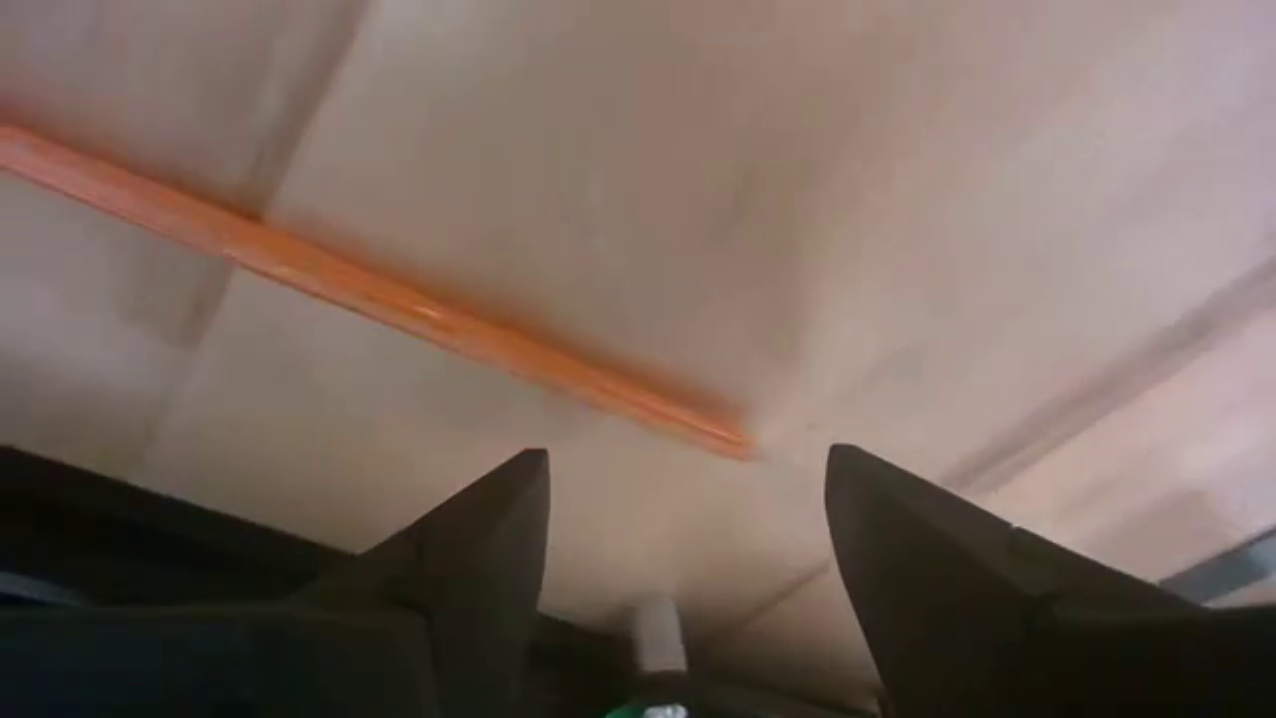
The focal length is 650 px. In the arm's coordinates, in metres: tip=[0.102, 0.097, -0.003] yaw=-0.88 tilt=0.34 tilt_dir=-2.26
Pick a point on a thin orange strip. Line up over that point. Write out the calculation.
Thin orange strip: at (399, 300)
Spot straight below the gripper: (686, 428)
Error right in the image ≈ -0.044 m
Error up in the image ≈ 0.030 m
Image right, in the arm's axes = (cos(yaw), sin(yaw)) = (cos(-0.88), sin(-0.88)) = (0.637, -0.771)
Image up, in the arm's axes = (-sin(yaw), cos(yaw)) = (0.771, 0.637)
Move = error right * image right + error up * image up = -0.044 * (0.637, -0.771) + 0.030 * (0.771, 0.637) = (-0.005, 0.053) m
Target = tip + move = (0.102, 0.097) + (-0.005, 0.053) = (0.097, 0.150) m
Distance to move = sqrt((-0.005)^2 + 0.053^2) = 0.053 m
Lined up before the move (within 0.02 m)? 0.053 >= 0.02, so no
